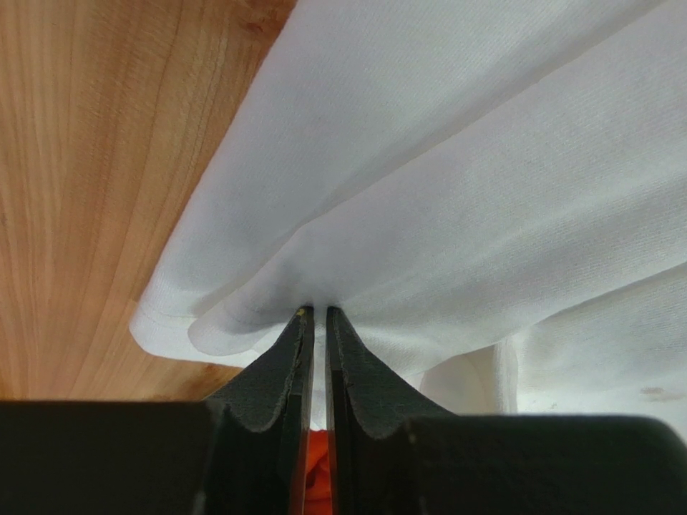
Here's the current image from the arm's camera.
[INFO] farther object (the surface at (71, 325) | the surface at (472, 131)): surface at (71, 325)
[INFO] far object the surface at (38, 111) vs the surface at (132, 229): surface at (132, 229)
[INFO] the surface at (406, 247) depth (from camera) (cm): 12
[INFO] nearer of the surface at (21, 187) and the surface at (13, 360): surface at (21, 187)
[INFO] Distance (the surface at (21, 187), the surface at (38, 111)) (cm): 3
